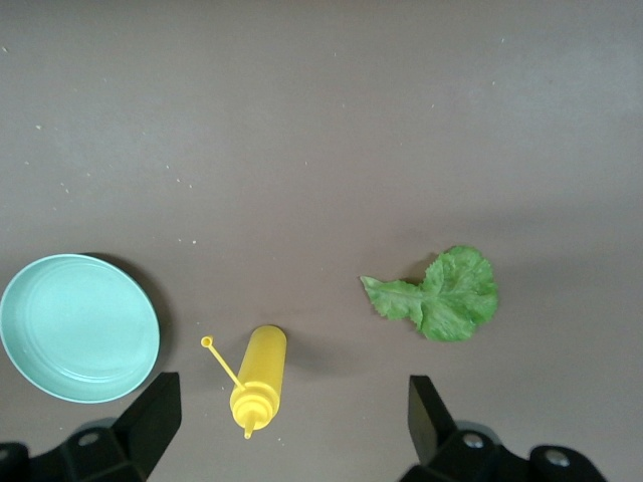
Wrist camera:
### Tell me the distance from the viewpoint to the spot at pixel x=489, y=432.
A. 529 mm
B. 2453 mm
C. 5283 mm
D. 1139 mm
A

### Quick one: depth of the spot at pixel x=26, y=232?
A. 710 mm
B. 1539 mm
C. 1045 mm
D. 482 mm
D

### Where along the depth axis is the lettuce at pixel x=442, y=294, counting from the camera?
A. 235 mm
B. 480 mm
B

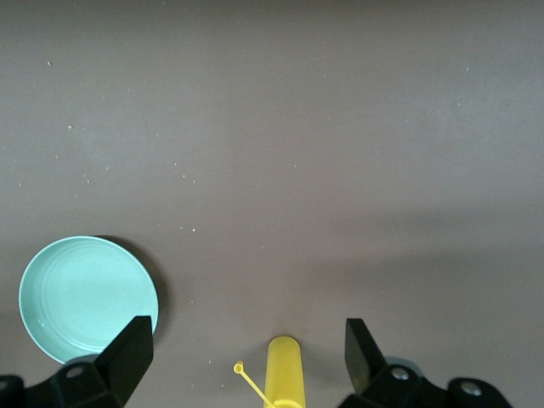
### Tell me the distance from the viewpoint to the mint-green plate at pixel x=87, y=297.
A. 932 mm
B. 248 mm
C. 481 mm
C

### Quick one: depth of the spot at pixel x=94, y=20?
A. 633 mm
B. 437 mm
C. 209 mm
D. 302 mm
B

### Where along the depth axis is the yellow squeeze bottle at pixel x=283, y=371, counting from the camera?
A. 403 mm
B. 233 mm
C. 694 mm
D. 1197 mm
A

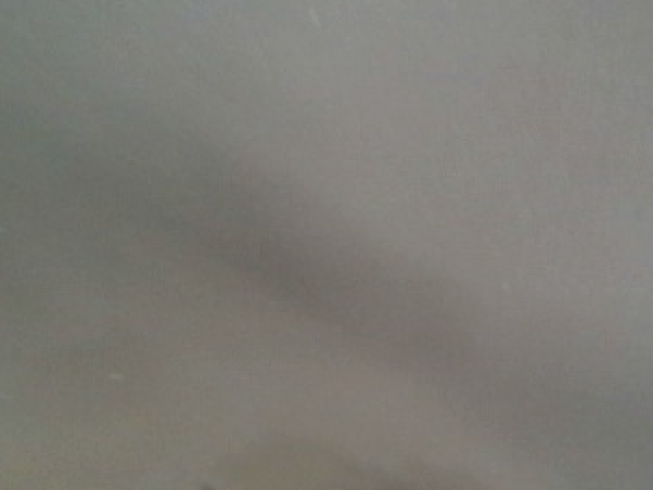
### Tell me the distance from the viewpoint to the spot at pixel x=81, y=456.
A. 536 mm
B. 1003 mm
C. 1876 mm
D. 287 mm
D

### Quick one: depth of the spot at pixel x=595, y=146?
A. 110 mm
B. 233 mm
B

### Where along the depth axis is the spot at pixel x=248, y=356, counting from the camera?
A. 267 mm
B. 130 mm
A

